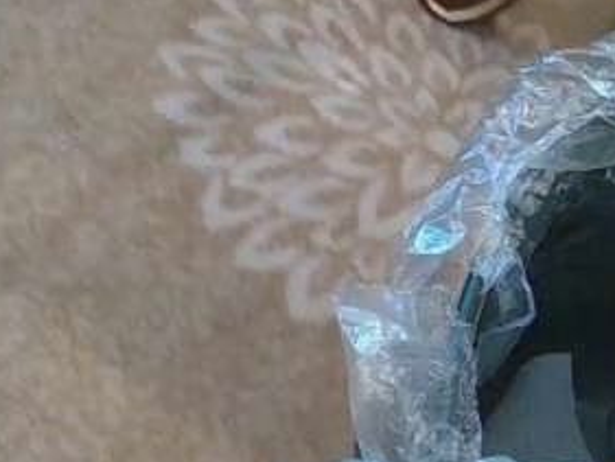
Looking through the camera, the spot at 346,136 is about 67.4 centimeters away.
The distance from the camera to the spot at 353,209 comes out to 63.4 centimeters.
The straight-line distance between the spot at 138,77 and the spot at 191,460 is 29.2 centimeters.
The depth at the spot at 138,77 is 64.3 centimeters.
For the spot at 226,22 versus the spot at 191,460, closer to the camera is the spot at 191,460.
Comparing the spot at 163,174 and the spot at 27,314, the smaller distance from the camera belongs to the spot at 27,314.
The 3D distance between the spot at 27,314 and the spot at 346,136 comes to 28.1 centimeters.
